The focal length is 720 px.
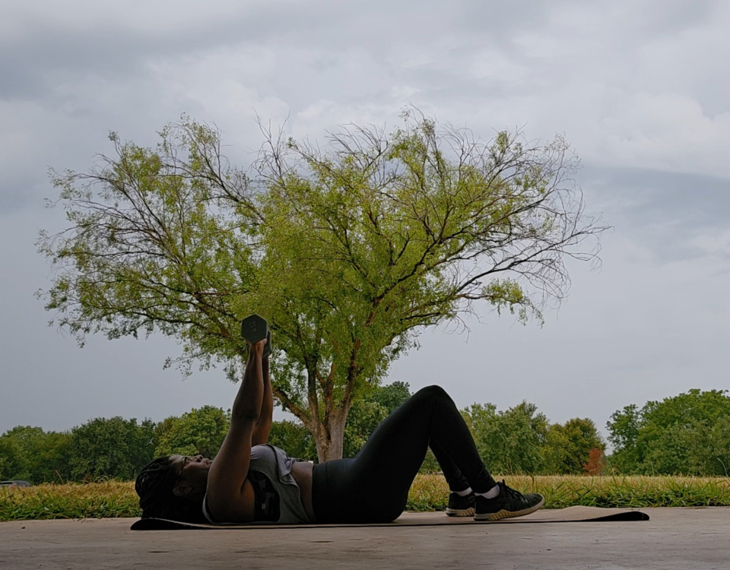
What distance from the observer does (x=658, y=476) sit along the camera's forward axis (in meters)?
9.10

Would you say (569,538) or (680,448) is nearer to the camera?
(569,538)

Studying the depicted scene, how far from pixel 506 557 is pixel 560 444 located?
28.4 metres

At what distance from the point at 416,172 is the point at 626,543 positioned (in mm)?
13222

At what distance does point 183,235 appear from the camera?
53.1 ft

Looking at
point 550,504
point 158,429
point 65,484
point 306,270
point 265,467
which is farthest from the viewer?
point 158,429

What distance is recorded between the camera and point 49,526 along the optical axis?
4562 mm

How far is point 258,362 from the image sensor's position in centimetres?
320

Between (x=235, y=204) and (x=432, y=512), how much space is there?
1294 cm

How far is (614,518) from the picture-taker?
12.6 ft

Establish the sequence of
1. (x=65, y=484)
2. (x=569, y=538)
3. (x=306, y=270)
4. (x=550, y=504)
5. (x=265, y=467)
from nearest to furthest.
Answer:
1. (x=569, y=538)
2. (x=265, y=467)
3. (x=550, y=504)
4. (x=65, y=484)
5. (x=306, y=270)

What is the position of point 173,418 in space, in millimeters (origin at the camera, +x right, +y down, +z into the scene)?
(-5978, 4172, 22484)

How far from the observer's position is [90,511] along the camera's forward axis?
5.99 meters

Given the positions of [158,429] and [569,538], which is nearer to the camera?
[569,538]

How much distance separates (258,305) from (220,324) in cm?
201

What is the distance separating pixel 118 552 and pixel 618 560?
5.56ft

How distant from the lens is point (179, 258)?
52.5ft

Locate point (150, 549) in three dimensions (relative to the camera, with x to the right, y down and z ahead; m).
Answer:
(-0.79, 0.97, 2.63)

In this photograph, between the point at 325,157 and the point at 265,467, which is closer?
the point at 265,467

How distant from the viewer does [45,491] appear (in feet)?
23.7

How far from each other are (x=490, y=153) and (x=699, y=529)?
12.4 meters

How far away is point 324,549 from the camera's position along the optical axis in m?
2.55

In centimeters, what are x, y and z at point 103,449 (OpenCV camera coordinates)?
(-748, 472, 2061)
